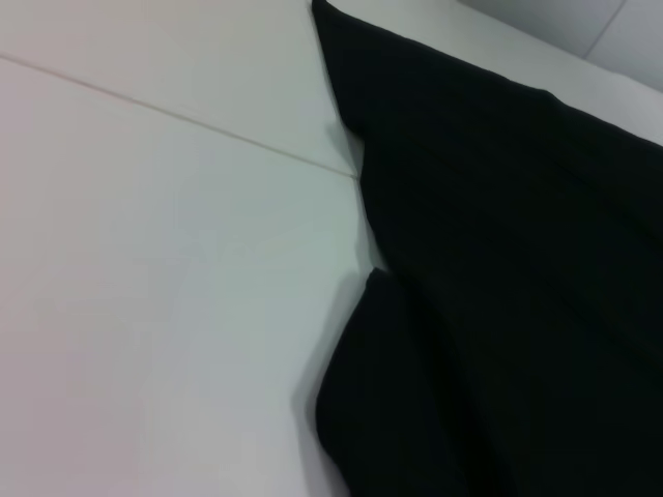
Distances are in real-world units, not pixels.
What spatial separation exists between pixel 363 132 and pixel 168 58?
0.440 ft

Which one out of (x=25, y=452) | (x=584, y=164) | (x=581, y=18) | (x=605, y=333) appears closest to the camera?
(x=25, y=452)

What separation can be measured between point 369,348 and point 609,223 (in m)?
0.299

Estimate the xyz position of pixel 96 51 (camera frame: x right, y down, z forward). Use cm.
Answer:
(-13.1, -11.6, 36.7)

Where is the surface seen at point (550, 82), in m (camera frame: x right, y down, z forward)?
(0.260, -0.196, 0.732)

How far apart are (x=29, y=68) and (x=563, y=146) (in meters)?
0.445

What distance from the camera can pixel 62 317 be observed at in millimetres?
226

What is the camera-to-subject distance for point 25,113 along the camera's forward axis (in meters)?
0.302

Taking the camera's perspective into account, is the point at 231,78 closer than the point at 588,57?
Yes

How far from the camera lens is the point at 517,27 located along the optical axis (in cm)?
93.6

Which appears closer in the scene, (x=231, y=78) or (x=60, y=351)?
(x=60, y=351)

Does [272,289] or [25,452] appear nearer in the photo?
[25,452]

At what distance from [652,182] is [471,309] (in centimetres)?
37.3

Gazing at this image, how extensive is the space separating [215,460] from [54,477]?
0.049 m

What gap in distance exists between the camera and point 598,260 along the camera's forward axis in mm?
436

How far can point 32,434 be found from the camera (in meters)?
0.191

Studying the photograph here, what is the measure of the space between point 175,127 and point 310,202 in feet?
0.276

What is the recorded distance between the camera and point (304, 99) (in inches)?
17.17

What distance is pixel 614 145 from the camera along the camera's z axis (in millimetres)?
642

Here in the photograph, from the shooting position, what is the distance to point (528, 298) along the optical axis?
14.21 inches

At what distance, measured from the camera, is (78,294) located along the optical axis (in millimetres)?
236

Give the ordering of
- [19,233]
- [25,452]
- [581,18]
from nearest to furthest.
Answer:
[25,452] < [19,233] < [581,18]

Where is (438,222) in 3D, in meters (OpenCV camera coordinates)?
(0.069, -0.018, 0.381)
